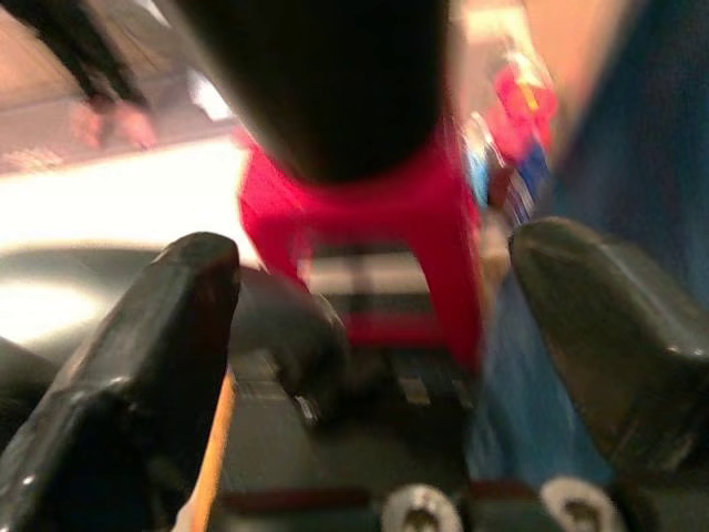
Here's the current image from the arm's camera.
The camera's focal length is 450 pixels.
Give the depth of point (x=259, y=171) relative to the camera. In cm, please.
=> Around 49.7 centimeters.
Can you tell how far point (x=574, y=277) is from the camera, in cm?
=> Looks like 7.7 centimeters.
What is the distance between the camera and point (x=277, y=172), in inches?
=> 19.0 inches.
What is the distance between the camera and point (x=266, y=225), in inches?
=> About 19.2 inches.
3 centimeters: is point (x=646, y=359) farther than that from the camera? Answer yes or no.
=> yes
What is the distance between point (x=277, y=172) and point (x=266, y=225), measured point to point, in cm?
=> My estimate is 5.9 centimeters.
